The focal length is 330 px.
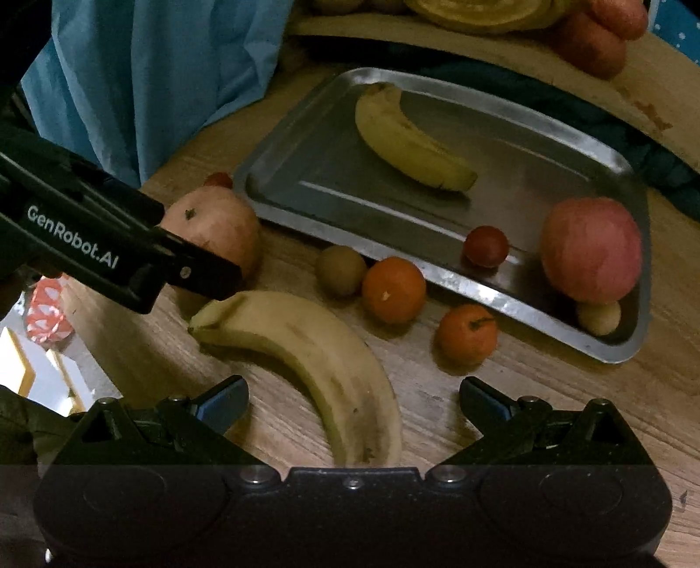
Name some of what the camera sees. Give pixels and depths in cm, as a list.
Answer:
- kiwi (341, 269): 16.7 cm
- large apple (214, 227): 14.7 cm
- metal tray (516, 302): 15.8 cm
- loose banana (315, 354): 13.8 cm
- cherry tomato (485, 245): 16.8 cm
- small pale fruit (599, 317): 14.1 cm

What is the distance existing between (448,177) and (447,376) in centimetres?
12.1

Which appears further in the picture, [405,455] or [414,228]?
[414,228]

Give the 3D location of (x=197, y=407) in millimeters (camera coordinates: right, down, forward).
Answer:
(-50, 33, 92)

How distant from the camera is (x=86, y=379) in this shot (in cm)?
90.9

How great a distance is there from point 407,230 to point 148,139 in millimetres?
251

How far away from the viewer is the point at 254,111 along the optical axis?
0.923ft

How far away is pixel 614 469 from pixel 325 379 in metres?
0.111

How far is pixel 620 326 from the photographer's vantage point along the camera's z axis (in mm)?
149

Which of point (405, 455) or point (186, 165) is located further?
point (186, 165)

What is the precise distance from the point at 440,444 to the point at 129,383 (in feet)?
0.619

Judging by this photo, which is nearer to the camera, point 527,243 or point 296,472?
point 296,472

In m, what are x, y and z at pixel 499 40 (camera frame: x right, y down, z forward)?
(0.130, -0.237, 0.203)

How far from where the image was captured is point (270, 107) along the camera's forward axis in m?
0.281

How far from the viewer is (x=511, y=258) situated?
18.0 cm

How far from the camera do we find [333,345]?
0.454ft

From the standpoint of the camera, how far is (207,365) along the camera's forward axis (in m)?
0.172

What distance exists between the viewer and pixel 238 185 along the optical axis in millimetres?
215
